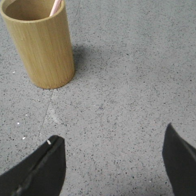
[INFO] the cylinder @ <39, 42> horizontal side vs hand: left
[INFO] the chopstick @ <56, 6> horizontal side vs hand: left
[INFO] gripper advance to level with the chopstick @ <56, 6>: 193 millimetres
[INFO] the cylinder @ <39, 42> height off gripper centerline, wrist view: up by 40 millimetres
[INFO] forward reach from fingertips to the cylinder @ <39, 42>: 170 millimetres
